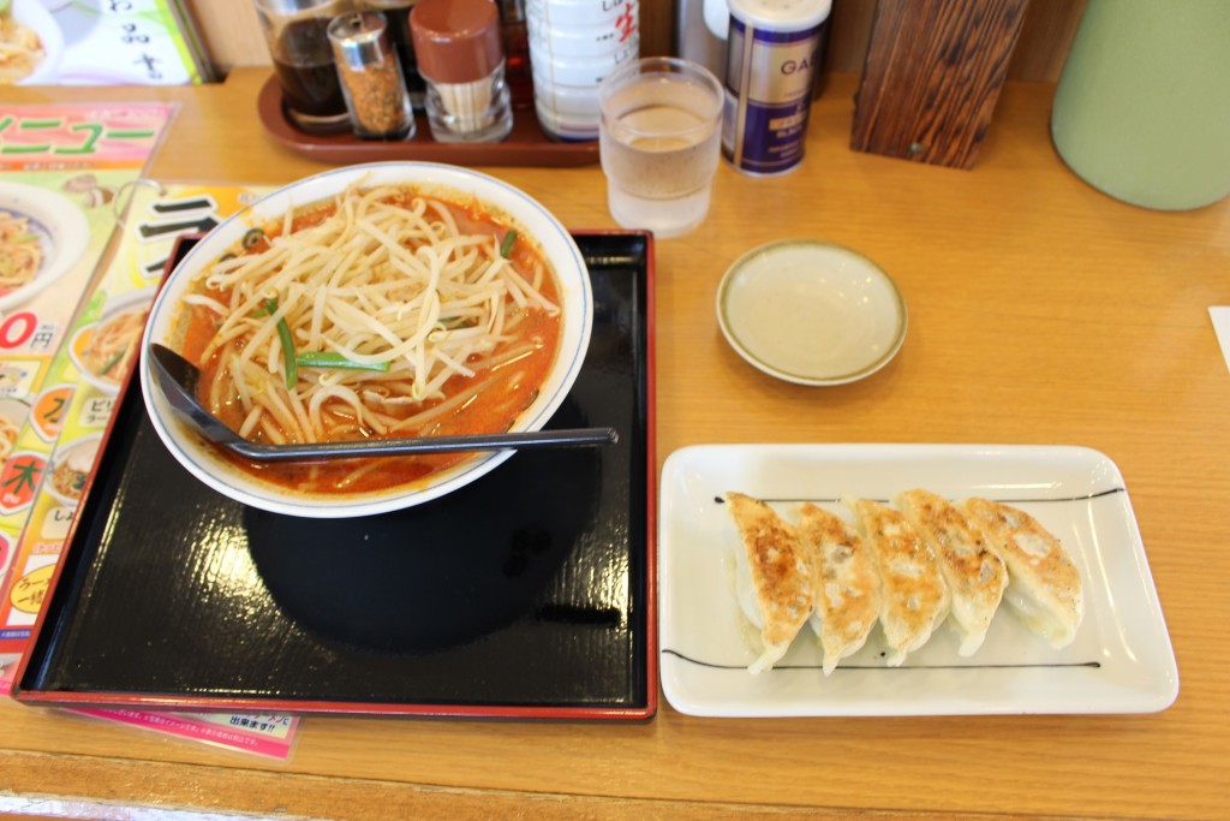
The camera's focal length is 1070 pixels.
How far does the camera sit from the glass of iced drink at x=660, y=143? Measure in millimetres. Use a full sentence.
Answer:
From the lens, the glass of iced drink at x=660, y=143 is about 580 mm away.
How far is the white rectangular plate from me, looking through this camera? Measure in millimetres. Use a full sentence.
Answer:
Looking through the camera, the white rectangular plate is about 443 mm away.
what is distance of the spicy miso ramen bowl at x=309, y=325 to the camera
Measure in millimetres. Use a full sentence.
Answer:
The camera depth at the spicy miso ramen bowl at x=309, y=325 is 516 mm.
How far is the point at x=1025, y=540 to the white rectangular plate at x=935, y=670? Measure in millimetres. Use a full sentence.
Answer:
The distance of the point at x=1025, y=540 from the white rectangular plate at x=935, y=670 is about 68 mm.
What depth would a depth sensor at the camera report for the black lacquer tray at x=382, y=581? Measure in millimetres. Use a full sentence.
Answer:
In camera coordinates, the black lacquer tray at x=382, y=581 has a depth of 476 mm.
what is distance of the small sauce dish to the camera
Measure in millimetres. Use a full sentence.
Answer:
The camera is separated from the small sauce dish by 555 mm.
